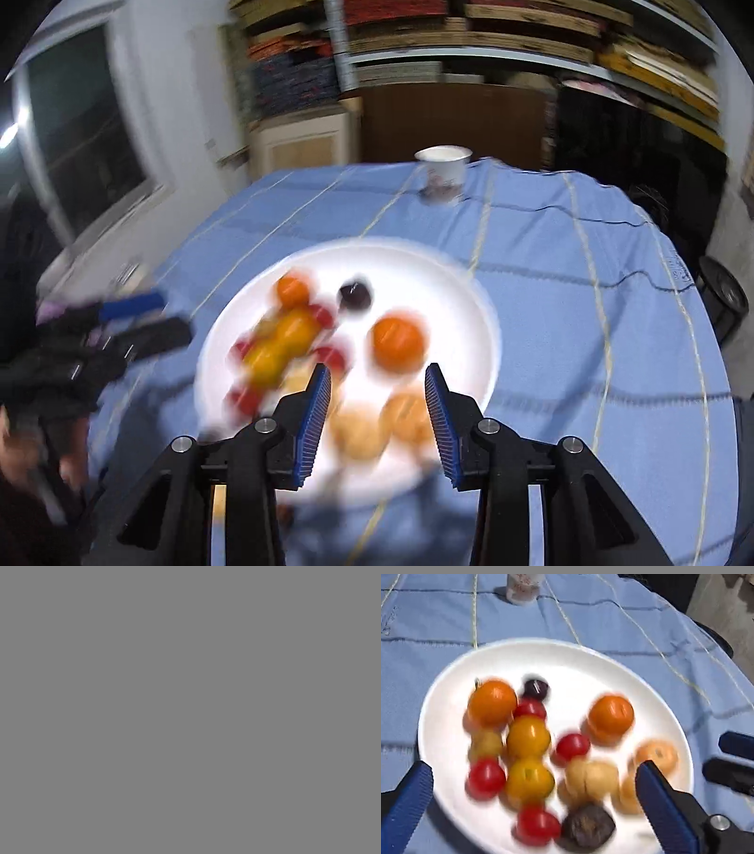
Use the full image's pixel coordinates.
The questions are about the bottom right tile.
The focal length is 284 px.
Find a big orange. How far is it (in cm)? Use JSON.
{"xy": [491, 704], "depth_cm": 23.1}
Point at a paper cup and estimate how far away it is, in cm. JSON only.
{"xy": [526, 577], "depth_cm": 43.6}
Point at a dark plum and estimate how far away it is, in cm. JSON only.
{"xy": [536, 689], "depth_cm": 26.9}
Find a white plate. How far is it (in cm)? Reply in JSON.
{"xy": [574, 667], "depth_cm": 33.2}
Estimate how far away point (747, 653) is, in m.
1.264
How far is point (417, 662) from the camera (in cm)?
31.5
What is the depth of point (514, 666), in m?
0.310
